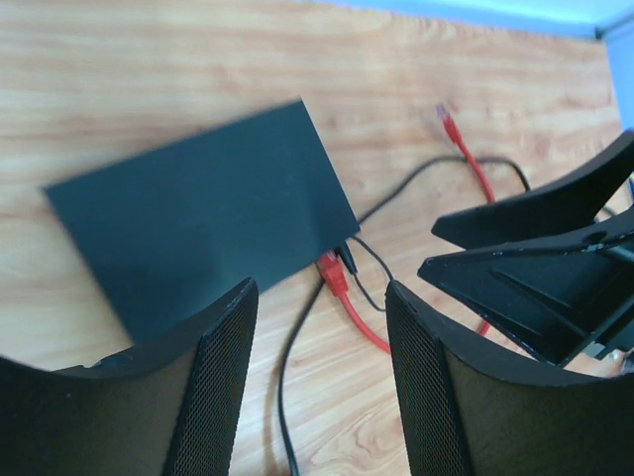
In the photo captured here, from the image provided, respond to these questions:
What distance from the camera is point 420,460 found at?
10.1 centimetres

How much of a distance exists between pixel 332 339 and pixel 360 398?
0.051m

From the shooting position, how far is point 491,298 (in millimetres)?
194

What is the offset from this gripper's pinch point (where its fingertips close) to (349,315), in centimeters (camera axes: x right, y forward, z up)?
(2.0, 14.1, -3.6)

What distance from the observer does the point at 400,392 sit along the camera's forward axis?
127 millimetres

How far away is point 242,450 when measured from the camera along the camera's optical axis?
0.239 metres

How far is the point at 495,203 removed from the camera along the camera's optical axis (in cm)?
23.5

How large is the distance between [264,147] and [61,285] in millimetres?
134

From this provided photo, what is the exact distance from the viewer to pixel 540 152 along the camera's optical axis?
45.8cm

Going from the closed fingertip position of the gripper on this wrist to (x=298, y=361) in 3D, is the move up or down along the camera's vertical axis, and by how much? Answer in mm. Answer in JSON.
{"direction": "down", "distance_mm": 62}

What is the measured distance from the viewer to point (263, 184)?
0.236m

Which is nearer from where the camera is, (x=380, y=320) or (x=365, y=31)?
(x=380, y=320)

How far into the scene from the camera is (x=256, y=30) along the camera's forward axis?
0.891ft

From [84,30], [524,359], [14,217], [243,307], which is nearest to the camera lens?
[524,359]

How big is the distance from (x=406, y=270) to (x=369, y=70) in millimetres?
171

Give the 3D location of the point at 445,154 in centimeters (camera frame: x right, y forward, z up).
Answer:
(11.5, 36.6, 8.2)

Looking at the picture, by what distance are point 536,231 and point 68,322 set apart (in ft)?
0.876

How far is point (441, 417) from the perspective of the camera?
0.084m

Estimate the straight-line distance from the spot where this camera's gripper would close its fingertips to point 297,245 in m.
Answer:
0.098

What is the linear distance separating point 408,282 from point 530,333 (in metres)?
0.138

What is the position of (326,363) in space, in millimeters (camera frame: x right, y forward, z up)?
(2, 277, -88)

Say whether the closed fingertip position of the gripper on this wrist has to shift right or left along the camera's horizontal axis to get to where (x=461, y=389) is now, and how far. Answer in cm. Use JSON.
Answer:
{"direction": "right", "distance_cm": 2.7}

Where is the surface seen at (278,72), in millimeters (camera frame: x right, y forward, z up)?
(-32, 278, 121)

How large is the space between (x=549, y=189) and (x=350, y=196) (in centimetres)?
13.6

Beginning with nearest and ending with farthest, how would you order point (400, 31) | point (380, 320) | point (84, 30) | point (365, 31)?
point (84, 30) < point (380, 320) < point (365, 31) < point (400, 31)

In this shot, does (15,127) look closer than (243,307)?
No

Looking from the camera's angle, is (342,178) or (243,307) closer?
(243,307)
